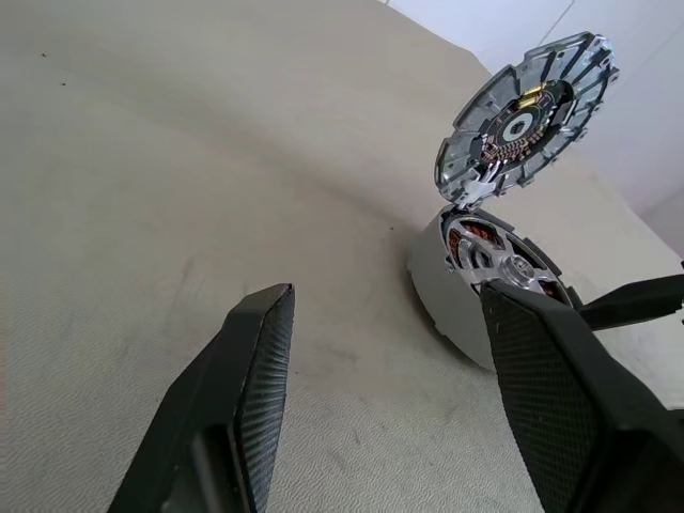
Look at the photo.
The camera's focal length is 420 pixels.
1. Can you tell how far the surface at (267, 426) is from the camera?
77 millimeters
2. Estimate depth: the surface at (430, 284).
192 millimeters
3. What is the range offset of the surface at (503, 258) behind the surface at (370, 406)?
63 millimeters
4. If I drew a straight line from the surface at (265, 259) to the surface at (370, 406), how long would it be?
69 millimeters
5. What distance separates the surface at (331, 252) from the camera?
194 millimeters
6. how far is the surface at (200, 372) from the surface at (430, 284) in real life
137 millimeters
